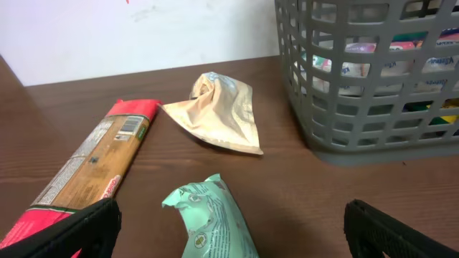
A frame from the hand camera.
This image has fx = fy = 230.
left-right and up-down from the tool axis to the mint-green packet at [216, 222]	13 mm left, 93 mm down
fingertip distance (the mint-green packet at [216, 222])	122 mm
